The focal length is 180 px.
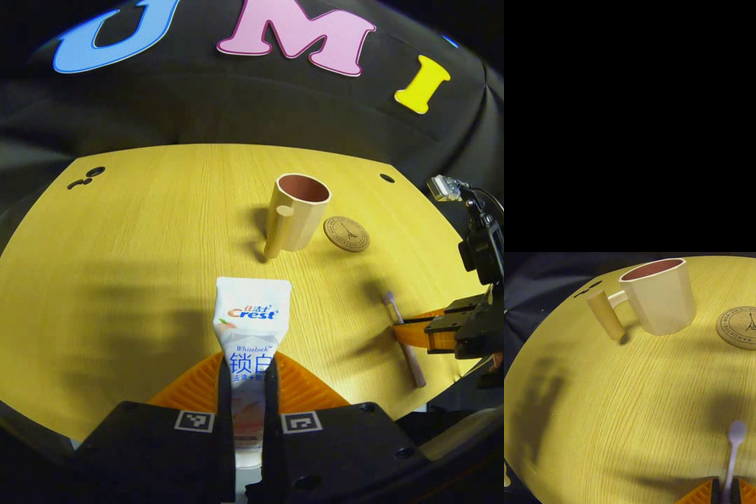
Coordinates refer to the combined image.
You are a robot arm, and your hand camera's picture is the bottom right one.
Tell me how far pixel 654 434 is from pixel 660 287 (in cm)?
16.3

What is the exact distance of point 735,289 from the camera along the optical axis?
22.6cm

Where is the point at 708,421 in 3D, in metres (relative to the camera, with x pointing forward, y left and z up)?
(0.142, -0.068, -0.044)

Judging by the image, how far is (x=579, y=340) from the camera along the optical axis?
0.330 meters

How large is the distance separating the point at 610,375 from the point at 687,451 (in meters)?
0.141

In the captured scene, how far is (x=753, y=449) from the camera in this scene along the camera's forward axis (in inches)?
4.28

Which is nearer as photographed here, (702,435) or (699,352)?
(702,435)

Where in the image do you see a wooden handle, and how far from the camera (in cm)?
(606, 316), 18.1 cm

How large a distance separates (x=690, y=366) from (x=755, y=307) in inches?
5.63

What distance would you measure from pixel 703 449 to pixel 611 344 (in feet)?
0.682

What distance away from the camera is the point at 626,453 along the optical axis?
0.553 feet

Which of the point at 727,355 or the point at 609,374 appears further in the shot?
the point at 609,374

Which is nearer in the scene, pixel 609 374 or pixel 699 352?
pixel 699 352

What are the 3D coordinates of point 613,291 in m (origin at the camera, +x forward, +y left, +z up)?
(0.401, 0.071, 0.237)

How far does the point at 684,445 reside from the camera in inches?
5.61

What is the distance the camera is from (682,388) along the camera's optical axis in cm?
17.2

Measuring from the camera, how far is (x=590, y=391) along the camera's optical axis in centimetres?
23.9

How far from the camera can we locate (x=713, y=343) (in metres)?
0.183

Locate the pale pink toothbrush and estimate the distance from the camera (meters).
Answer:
(733,445), 0.117 meters

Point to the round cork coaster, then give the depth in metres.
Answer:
[750,328], 0.171 metres
